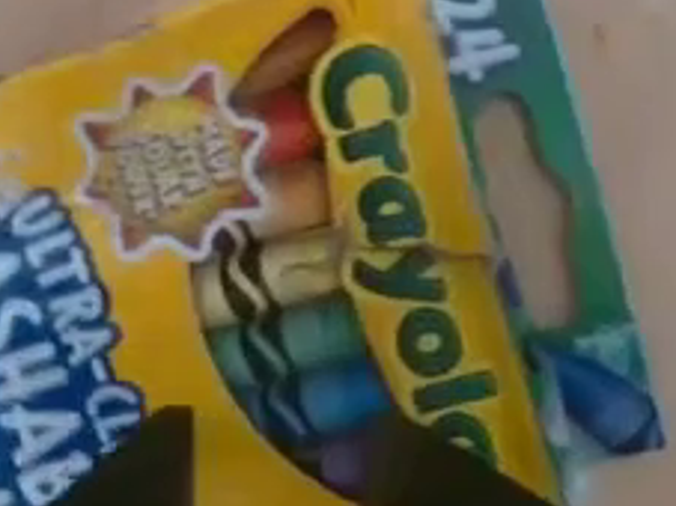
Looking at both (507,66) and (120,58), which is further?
(507,66)

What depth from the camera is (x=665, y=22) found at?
13.5 centimetres

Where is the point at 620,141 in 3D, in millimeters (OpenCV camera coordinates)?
(37, -15, 136)

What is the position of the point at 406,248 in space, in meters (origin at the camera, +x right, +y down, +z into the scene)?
(0.007, 0.000, 0.109)

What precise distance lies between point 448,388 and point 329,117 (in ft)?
0.108

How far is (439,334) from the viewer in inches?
4.35

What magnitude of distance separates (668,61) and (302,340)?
64 millimetres

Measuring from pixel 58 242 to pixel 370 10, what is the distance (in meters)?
0.043

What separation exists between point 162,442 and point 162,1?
64 millimetres

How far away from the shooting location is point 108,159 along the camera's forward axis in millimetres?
105

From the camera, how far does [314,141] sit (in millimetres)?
107

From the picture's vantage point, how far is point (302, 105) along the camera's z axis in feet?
0.351

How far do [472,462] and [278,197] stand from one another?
0.118ft

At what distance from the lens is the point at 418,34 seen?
107mm

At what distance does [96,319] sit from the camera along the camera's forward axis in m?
0.107

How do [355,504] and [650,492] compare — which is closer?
[355,504]

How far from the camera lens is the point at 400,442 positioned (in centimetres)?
9.7

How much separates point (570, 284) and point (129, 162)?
0.207 ft

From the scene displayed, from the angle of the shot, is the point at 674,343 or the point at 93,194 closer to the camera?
the point at 93,194

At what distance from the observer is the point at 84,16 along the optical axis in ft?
0.417

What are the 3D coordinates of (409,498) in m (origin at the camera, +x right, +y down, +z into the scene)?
(0.006, 0.022, 0.089)
